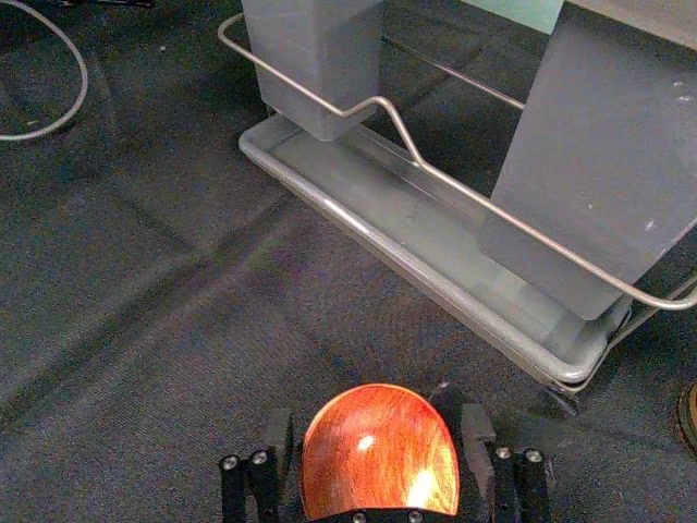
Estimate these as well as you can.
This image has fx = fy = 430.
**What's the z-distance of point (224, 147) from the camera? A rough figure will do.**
29 cm.

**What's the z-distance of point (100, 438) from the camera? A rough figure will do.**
19 cm.

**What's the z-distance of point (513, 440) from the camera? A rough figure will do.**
19 cm.

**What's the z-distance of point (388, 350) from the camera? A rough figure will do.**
21 cm.

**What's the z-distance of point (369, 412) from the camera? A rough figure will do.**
18 cm.

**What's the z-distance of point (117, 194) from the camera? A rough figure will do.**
27 cm.

